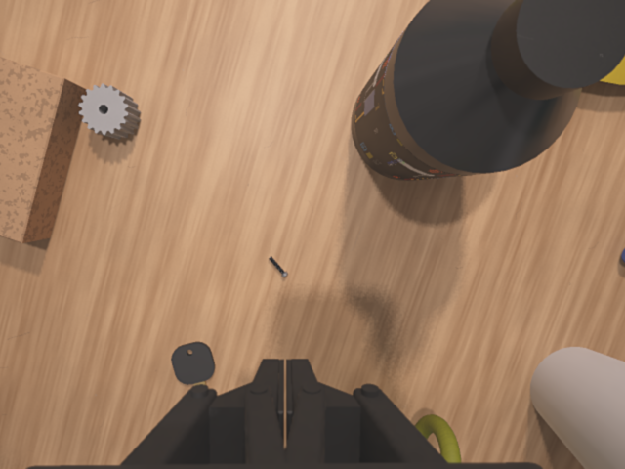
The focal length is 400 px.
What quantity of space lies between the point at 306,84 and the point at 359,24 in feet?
0.16

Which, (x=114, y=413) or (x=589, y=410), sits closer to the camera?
(x=589, y=410)

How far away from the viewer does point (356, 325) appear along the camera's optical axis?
264 millimetres

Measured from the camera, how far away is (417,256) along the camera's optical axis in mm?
261

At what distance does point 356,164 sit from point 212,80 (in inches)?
4.04

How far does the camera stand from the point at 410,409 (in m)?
0.27

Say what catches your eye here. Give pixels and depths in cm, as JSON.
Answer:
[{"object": "gear", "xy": [109, 111], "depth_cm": 22.2}, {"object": "bottle", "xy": [484, 83], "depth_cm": 12.5}, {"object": "cup", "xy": [620, 412], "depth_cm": 20.2}, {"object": "key", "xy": [193, 363], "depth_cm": 25.7}, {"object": "bolt", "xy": [278, 267], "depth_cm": 25.4}, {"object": "box", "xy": [3, 147], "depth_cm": 21.2}]

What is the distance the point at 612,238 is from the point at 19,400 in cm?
40.1

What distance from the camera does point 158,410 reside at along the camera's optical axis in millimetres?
263

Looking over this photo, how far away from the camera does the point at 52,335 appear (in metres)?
0.25

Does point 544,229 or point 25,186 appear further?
point 544,229

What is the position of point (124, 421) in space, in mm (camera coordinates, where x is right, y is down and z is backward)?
(-126, 125, -262)

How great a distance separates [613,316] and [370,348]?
16.0cm

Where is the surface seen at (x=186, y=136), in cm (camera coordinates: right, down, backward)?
(-7.8, -6.1, -24.5)

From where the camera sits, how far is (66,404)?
0.26m

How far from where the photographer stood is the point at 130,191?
0.25 meters

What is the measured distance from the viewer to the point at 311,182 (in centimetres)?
25.2
